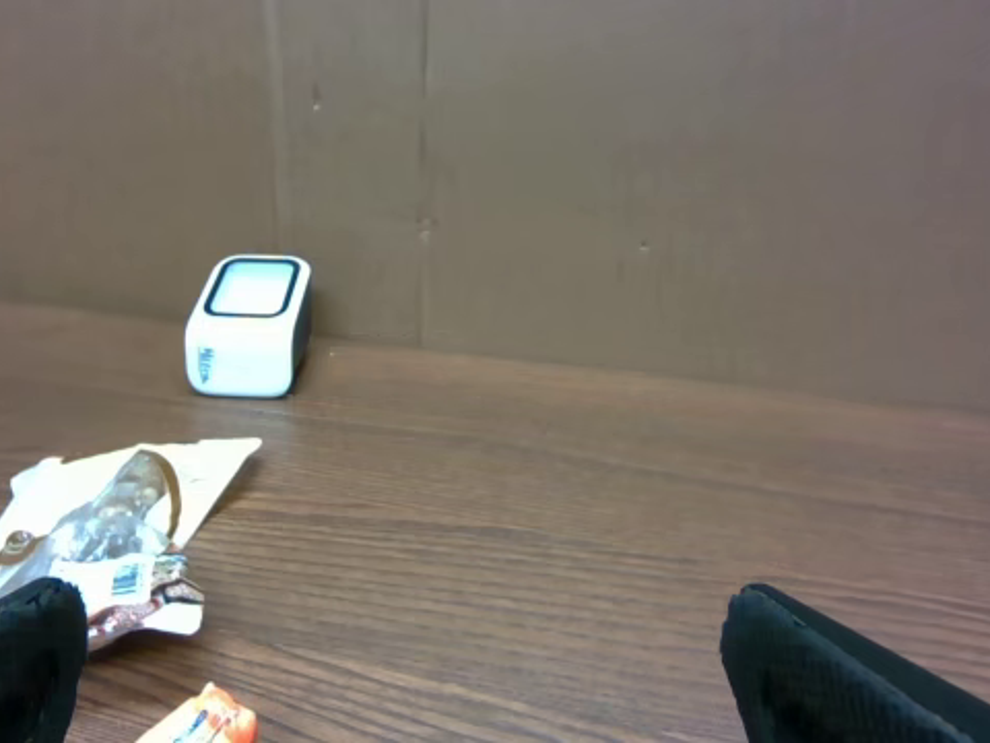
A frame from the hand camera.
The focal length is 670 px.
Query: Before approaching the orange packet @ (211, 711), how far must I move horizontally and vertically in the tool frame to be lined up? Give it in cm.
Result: 7.0 cm left, 13.7 cm down
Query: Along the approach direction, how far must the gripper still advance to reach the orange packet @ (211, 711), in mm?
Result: 91 mm
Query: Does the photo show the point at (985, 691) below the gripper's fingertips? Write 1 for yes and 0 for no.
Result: 1
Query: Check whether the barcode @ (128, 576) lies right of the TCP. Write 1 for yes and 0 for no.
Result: 0
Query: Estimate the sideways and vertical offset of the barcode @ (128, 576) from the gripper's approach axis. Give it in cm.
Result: 13.2 cm left, 14.8 cm down
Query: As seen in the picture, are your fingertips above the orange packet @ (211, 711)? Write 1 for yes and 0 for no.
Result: 1
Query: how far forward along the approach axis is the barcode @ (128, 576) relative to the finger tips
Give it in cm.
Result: 17.1 cm
